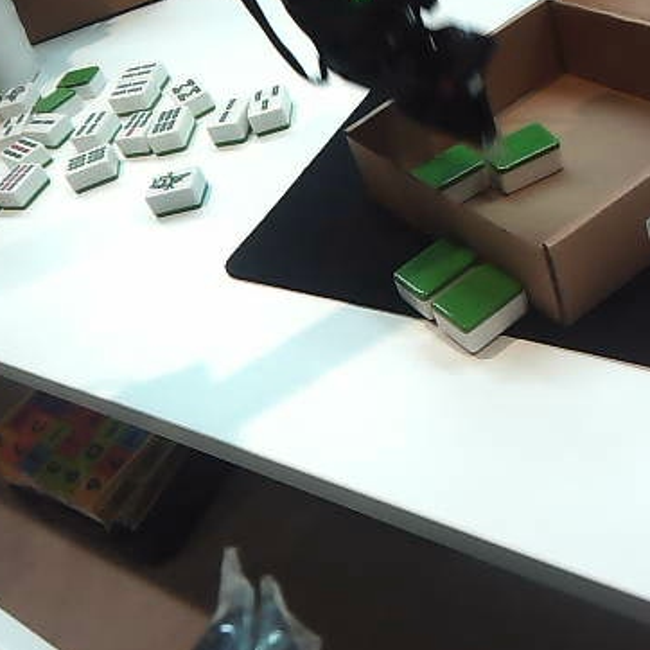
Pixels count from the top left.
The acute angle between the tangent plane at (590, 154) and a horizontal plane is 0°.
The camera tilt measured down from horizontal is 42°.
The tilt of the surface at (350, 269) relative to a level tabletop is 0°.
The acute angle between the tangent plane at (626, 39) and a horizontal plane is 88°.
